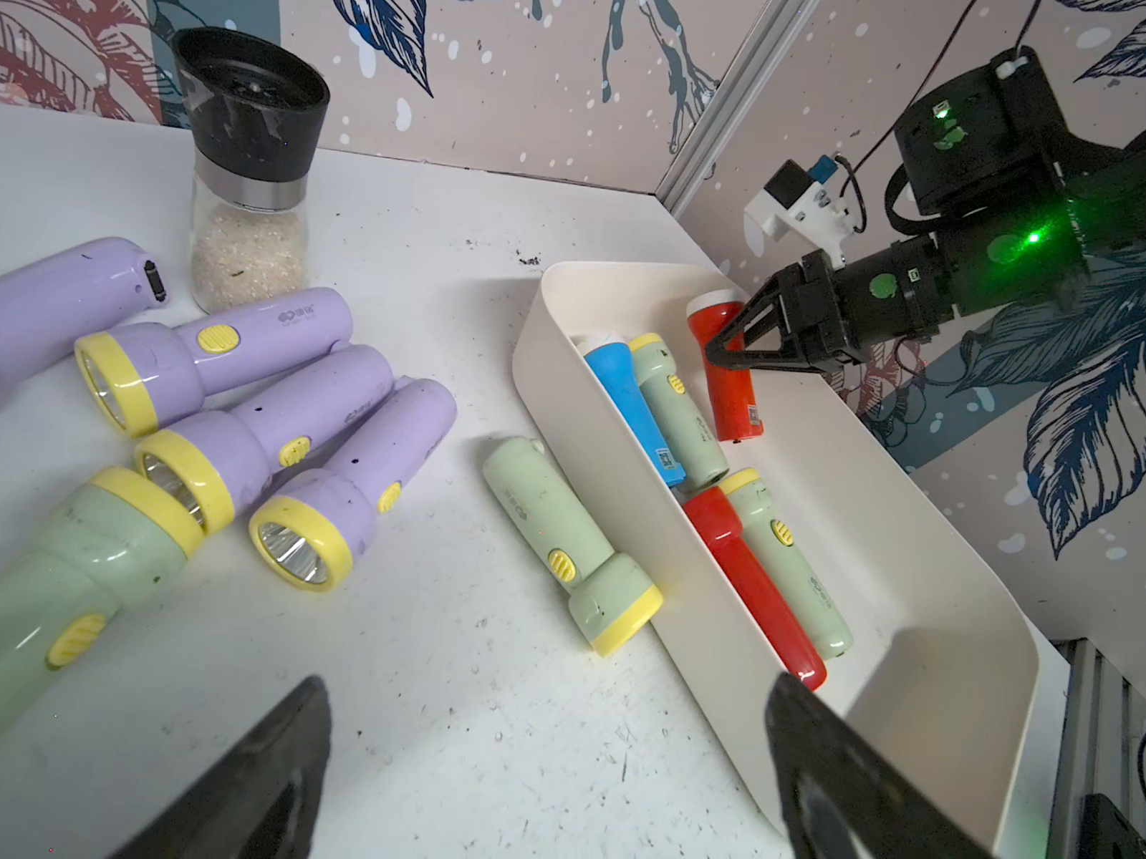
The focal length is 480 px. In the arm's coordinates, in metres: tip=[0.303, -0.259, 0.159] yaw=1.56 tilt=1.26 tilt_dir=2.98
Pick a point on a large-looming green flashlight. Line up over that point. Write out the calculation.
Large-looming green flashlight: at (48, 595)
Where the gripper would land: (389, 801)
Gap right in the image ~ -0.126 m
Gap up in the image ~ 0.040 m
Image right, in the arm's axes = (cos(yaw), sin(yaw)) = (cos(1.56), sin(1.56)) = (0.011, 1.000)
Image up, in the arm's axes = (-sin(yaw), cos(yaw)) = (-1.000, 0.011)
Move = gap right * image right + gap up * image up = -0.126 * (0.011, 1.000) + 0.040 * (-1.000, 0.011) = (-0.041, -0.126) m
Goal = tip + move = (0.303, -0.259) + (-0.041, -0.126) = (0.262, -0.385) m
Distance to move = sqrt((-0.041)**2 + (-0.126)**2) = 0.133 m
Already lined up (within 0.02 m)? 0.133 >= 0.02, so no
